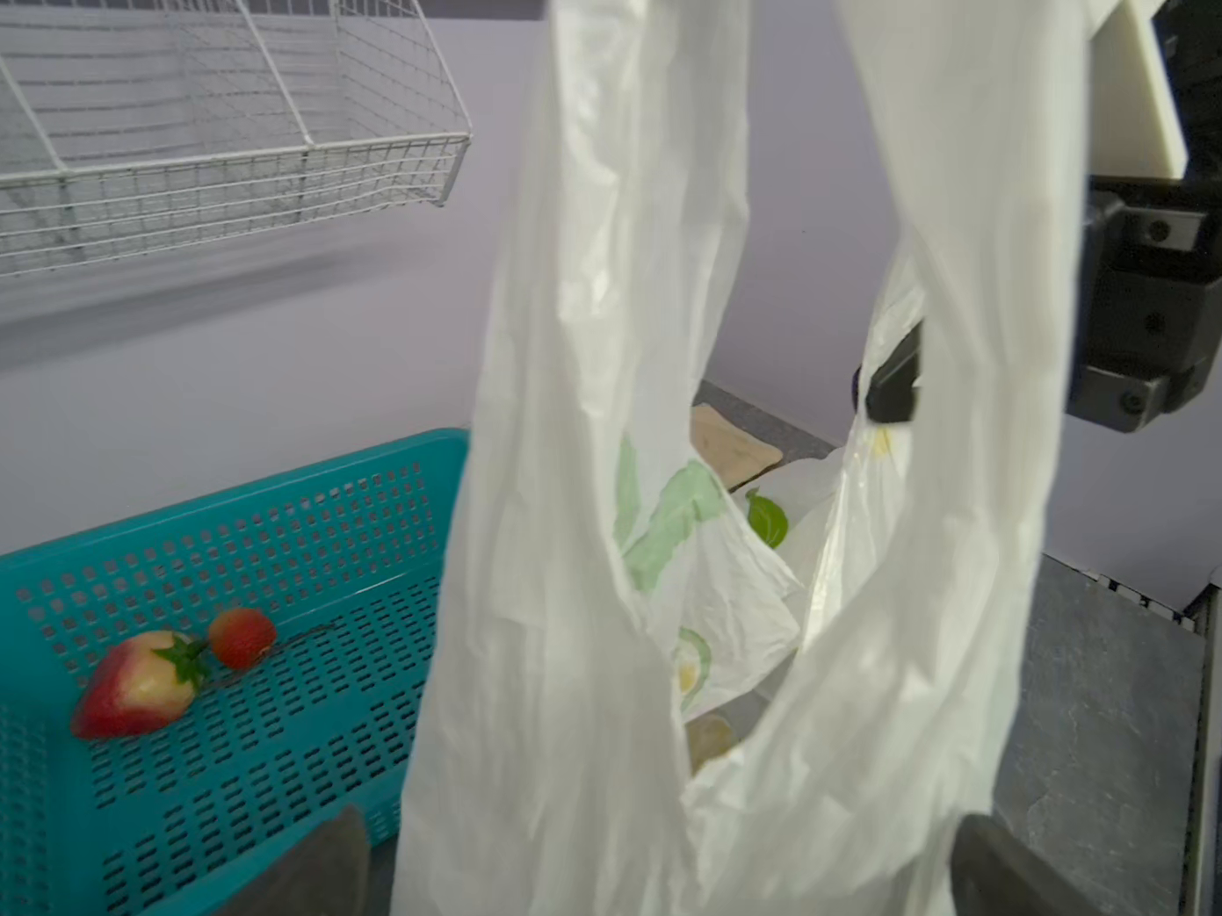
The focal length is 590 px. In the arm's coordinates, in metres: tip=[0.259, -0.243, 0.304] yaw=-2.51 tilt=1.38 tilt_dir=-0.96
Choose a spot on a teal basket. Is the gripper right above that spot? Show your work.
Teal basket: at (26, 857)
Spot straight below the gripper: below the image
Gap right in the image ≈ -0.303 m
Gap up in the image ≈ 0.107 m
Image right, in the arm's axes = (cos(yaw), sin(yaw)) = (cos(-2.51), sin(-2.51)) = (-0.807, -0.590)
Image up, in the arm's axes = (-sin(yaw), cos(yaw)) = (0.590, -0.807)
Move = gap right * image right + gap up * image up = -0.303 * (-0.807, -0.590) + 0.107 * (0.590, -0.807) = (0.308, 0.092) m
New position = tip + move = (0.259, -0.243) + (0.308, 0.092) = (0.567, -0.151) m
Distance to move = sqrt(0.308^2 + 0.092^2) = 0.321 m
Lined up (within 0.02 m)? 0.321 >= 0.02, so no
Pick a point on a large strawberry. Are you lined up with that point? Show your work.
Large strawberry: at (149, 677)
Spot straight below the gripper: below the image
Gap right in the image ≈ -0.286 m
Gap up in the image ≈ 0.195 m
Image right, in the arm's axes = (cos(yaw), sin(yaw)) = (cos(-2.51), sin(-2.51)) = (-0.807, -0.590)
Image up, in the arm's axes = (-sin(yaw), cos(yaw)) = (0.590, -0.807)
Move = gap right * image right + gap up * image up = -0.286 * (-0.807, -0.590) + 0.195 * (0.590, -0.807) = (0.346, 0.011) m
New position = tip + move = (0.259, -0.243) + (0.346, 0.011) = (0.605, -0.232) m
Distance to move = sqrt(0.346^2 + 0.011^2) = 0.346 m
Lined up (within 0.02 m)? 0.346 >= 0.02, so no
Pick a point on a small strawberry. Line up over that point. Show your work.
Small strawberry: at (242, 633)
Spot straight below the gripper: below the image
Gap right in the image ≈ -0.260 m
Gap up in the image ≈ 0.246 m
Image right, in the arm's axes = (cos(yaw), sin(yaw)) = (cos(-2.51), sin(-2.51)) = (-0.807, -0.590)
Image up, in the arm's axes = (-sin(yaw), cos(yaw)) = (0.590, -0.807)
Move = gap right * image right + gap up * image up = -0.260 * (-0.807, -0.590) + 0.246 * (0.590, -0.807) = (0.355, -0.045) m
New position = tip + move = (0.259, -0.243) + (0.355, -0.045) = (0.614, -0.288) m
Distance to move = sqrt(0.355^2 + (-0.045)^2) = 0.358 m
Lined up before the move (within 0.02 m)? 0.358 >= 0.02, so no
